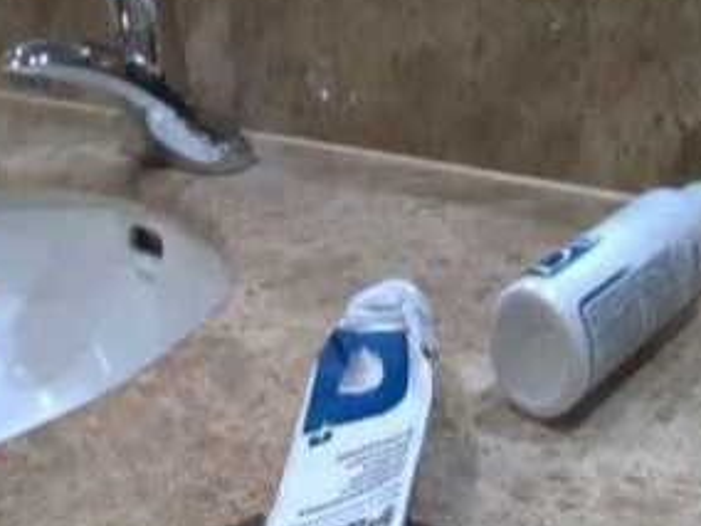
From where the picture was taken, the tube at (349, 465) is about 21.6 centimeters away.
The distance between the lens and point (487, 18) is 50.2 centimeters.
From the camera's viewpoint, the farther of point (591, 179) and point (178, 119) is point (178, 119).
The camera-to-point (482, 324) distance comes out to 35.5 centimeters.
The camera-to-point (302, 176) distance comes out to 56.3 centimeters.
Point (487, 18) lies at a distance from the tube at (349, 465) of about 33.5 centimeters.
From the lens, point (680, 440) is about 27.2 centimeters away.
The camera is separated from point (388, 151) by 57.8 centimeters.
